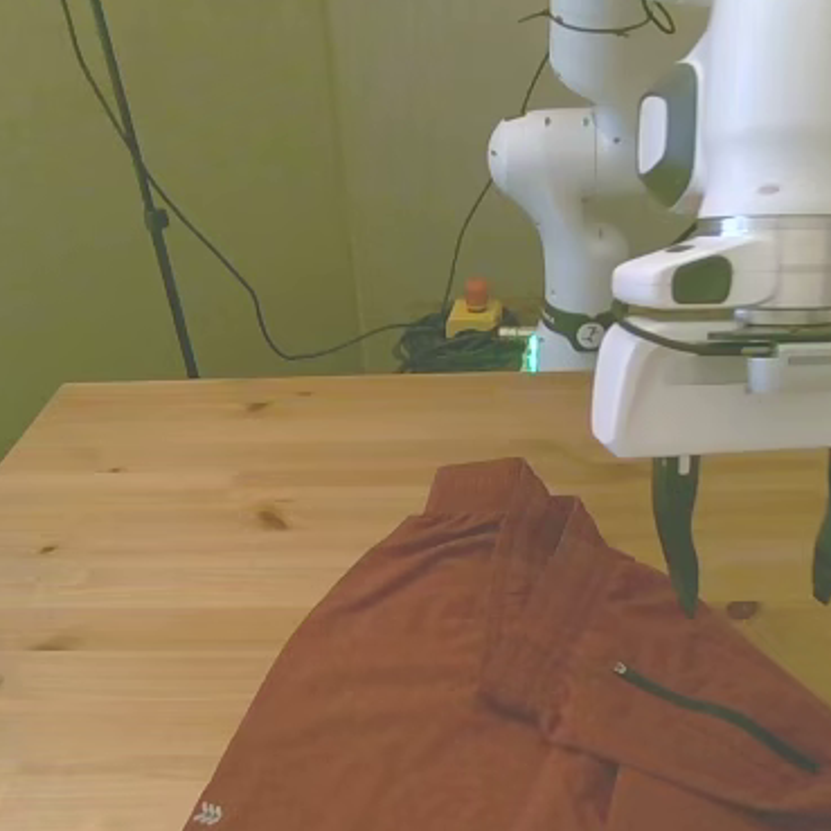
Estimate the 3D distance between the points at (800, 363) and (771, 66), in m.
0.15
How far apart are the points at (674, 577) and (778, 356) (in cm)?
13.9
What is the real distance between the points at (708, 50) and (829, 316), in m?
0.16
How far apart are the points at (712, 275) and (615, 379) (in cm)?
7.0
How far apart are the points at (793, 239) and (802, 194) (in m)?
0.02
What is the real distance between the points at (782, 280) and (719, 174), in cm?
7.0
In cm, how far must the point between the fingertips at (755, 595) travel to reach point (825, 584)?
4.1
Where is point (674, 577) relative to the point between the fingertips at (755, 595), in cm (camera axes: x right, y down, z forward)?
-5.0, -1.2, -0.6
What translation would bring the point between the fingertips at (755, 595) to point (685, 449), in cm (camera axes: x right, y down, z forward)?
-5.1, -8.7, -3.8
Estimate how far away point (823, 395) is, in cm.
47.6
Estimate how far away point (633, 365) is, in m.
0.45
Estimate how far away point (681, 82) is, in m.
0.49
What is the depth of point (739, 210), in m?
0.44
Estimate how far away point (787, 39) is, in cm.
41.6
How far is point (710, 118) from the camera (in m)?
0.47
